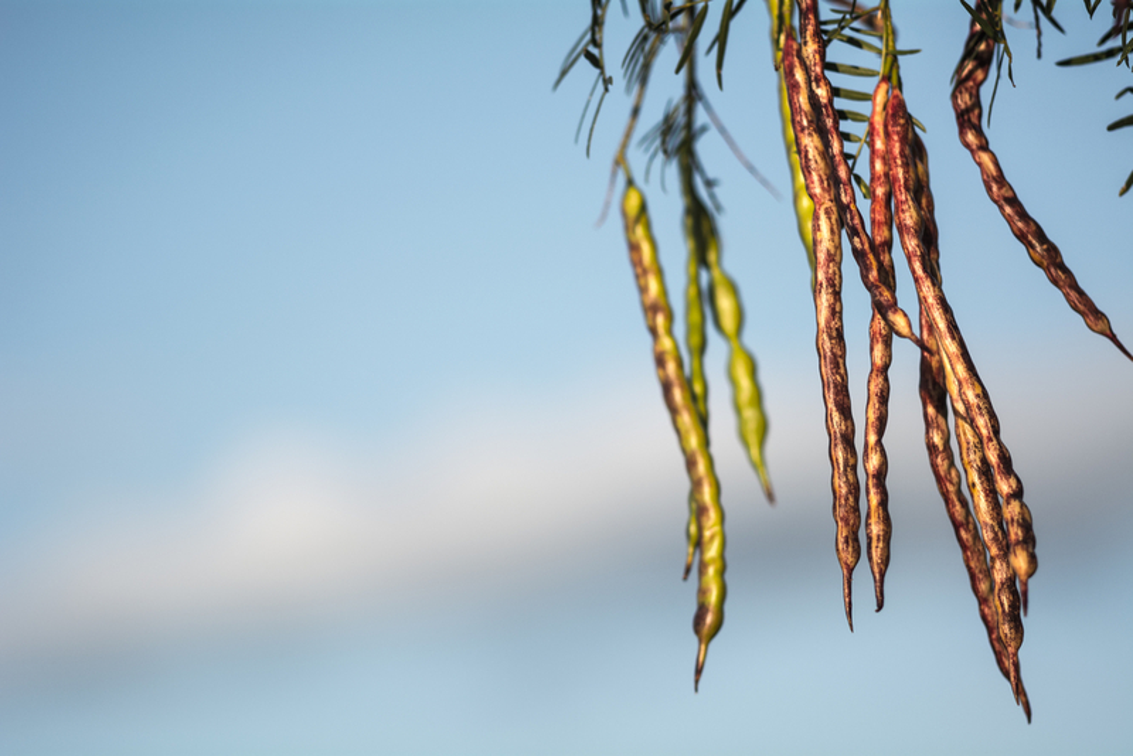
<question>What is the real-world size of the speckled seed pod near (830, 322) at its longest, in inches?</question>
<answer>6.1 inches end to end.</answer>
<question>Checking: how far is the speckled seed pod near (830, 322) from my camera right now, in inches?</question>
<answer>Roughly 12.8 inches.</answer>
